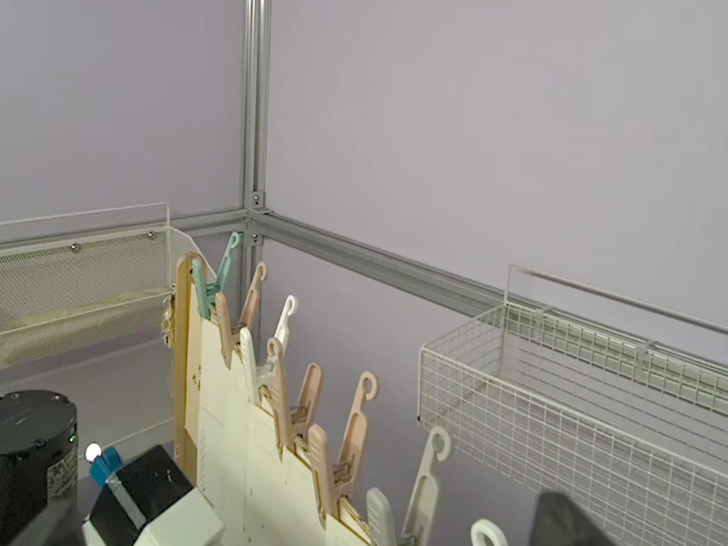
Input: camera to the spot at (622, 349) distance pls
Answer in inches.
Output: 24.7 inches
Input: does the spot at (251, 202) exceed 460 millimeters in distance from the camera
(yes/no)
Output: yes
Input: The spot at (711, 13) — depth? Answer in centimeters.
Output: 52.4 centimeters
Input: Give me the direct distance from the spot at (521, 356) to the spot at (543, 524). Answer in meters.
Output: 0.629 meters
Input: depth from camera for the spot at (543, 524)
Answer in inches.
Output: 4.0 inches
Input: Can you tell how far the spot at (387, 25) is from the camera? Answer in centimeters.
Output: 75.8 centimeters
